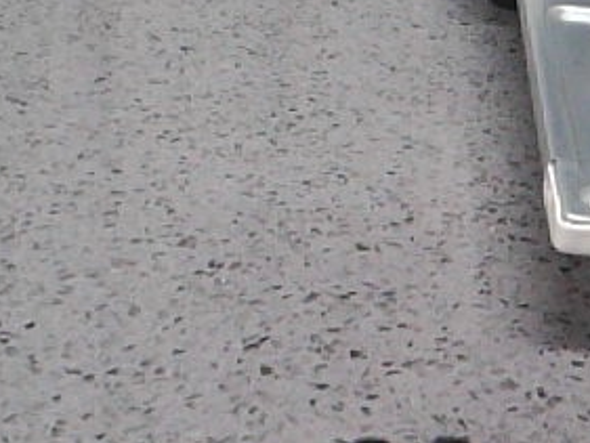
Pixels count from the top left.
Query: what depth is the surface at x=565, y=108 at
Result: 20.0 cm, roughly.
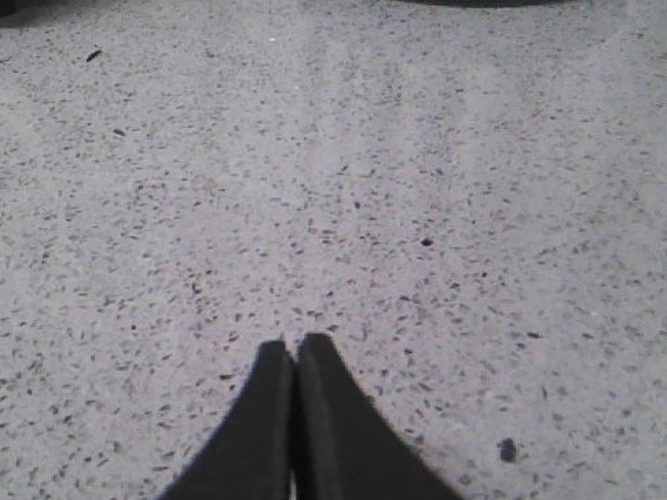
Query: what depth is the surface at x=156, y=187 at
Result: 22.9 cm, roughly.
